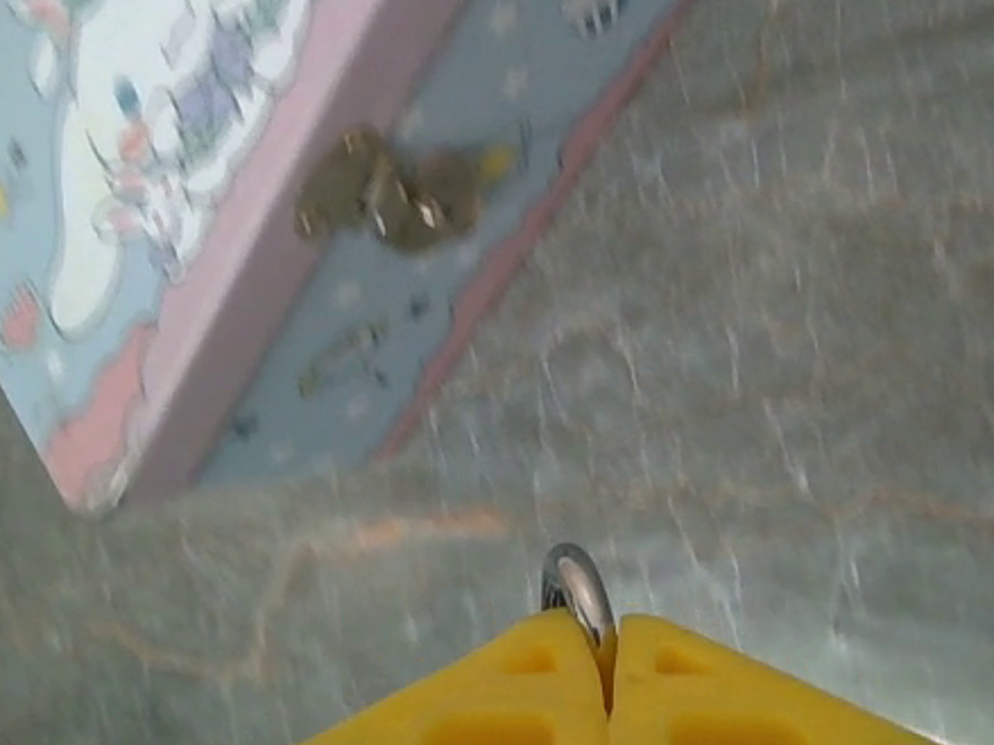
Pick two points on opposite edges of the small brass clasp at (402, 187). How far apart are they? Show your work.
Actual size ~ 1.9 cm
Edge pixels: (394, 249), (407, 150)
Size in pixels = sqrt((407 - 394)**2 + (249 - 150)**2) = 100 px
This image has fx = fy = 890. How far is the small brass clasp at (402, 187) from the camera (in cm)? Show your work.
Depth = focal length * actual size / size in pixels = 890 * 1.9 / 100 = 16.9 cm
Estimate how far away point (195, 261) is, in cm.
15.1
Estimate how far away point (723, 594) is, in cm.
17.9
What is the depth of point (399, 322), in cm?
19.1
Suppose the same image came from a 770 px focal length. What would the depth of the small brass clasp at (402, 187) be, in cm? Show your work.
Depth = focal length * actual size / size in pixels = 770 * 1.9 / 100 = 14.6 cm
